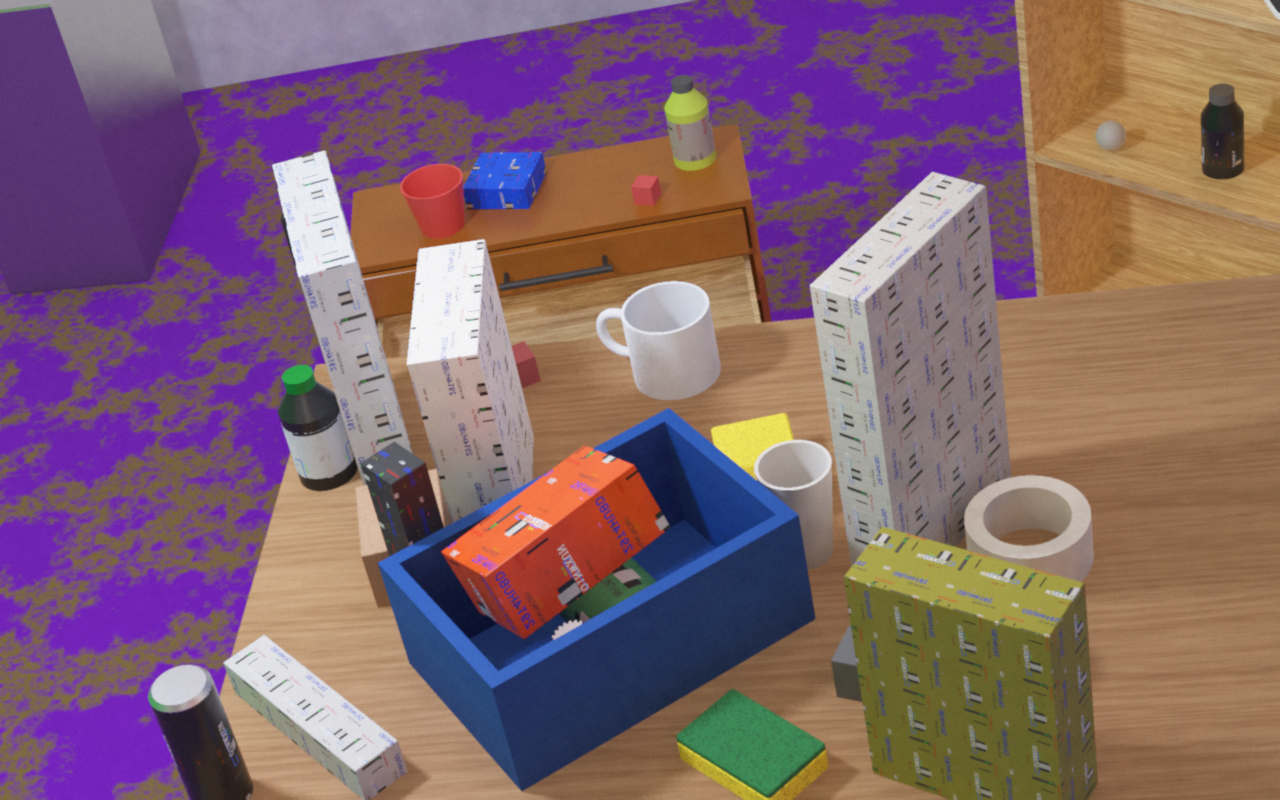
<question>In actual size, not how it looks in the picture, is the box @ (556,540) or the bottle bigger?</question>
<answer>the box</answer>
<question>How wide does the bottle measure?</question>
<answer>0.2ft</answer>
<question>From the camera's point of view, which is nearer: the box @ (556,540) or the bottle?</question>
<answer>the box</answer>
